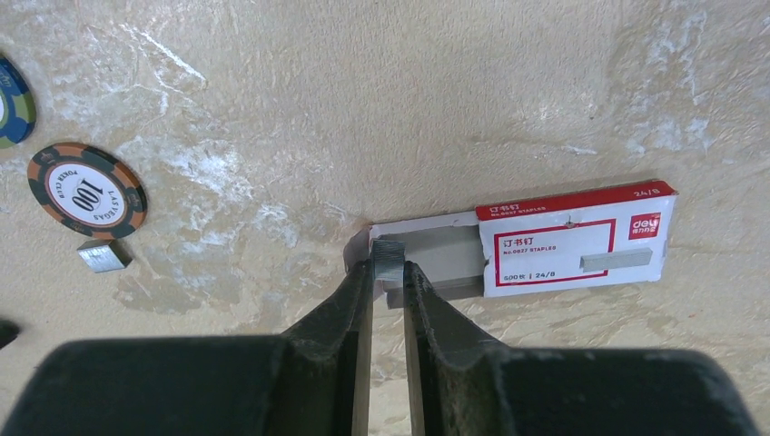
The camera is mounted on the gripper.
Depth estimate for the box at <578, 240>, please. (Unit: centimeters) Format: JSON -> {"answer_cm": 14.2}
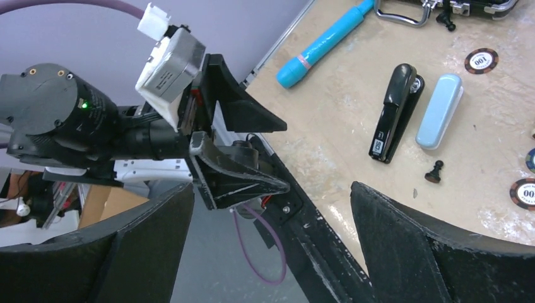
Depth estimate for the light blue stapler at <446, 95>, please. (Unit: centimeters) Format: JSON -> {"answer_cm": 37.1}
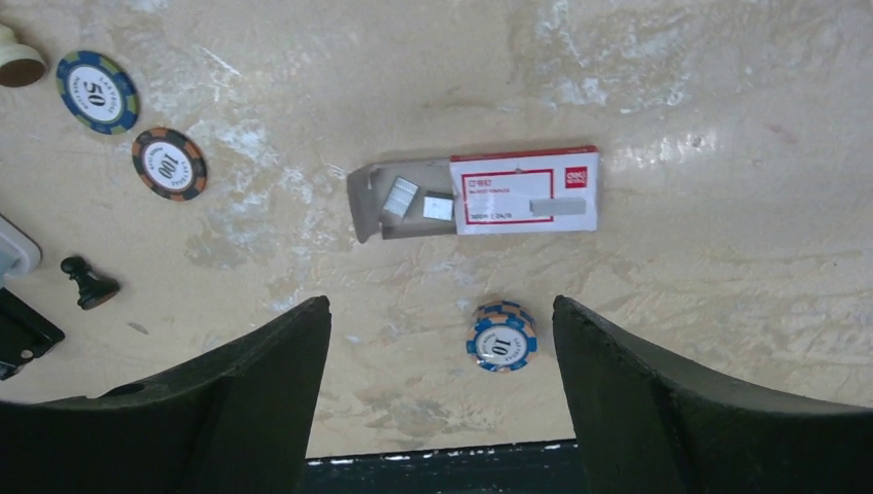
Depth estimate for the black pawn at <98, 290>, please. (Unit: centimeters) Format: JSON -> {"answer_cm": 27.0}
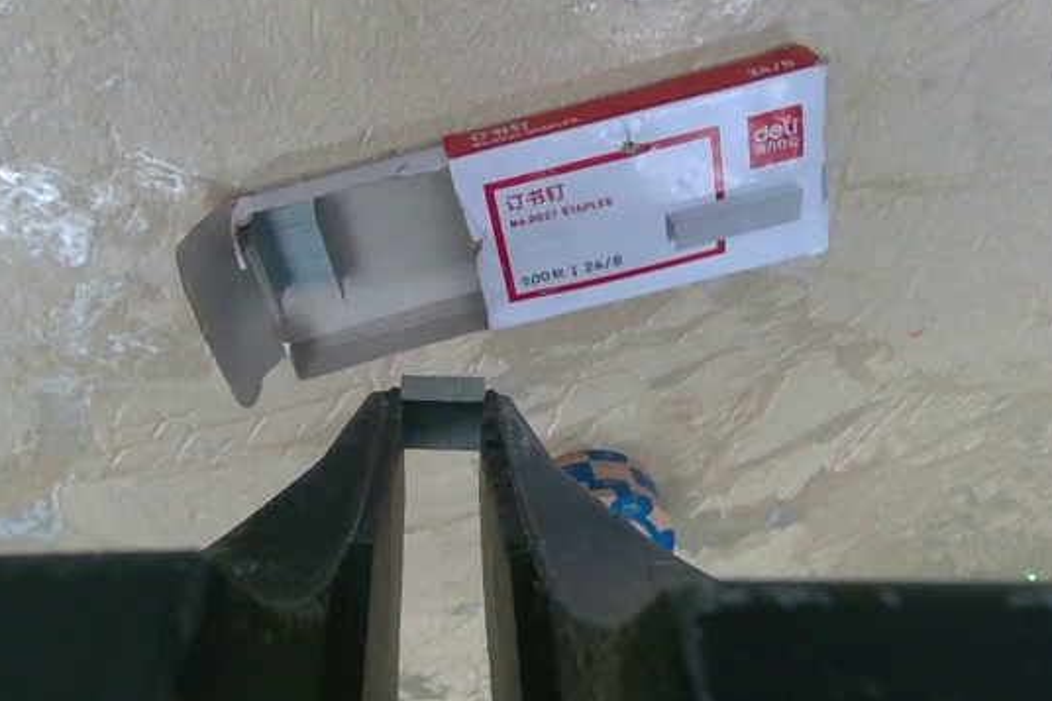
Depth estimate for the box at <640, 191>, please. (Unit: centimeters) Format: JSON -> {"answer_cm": 15.4}
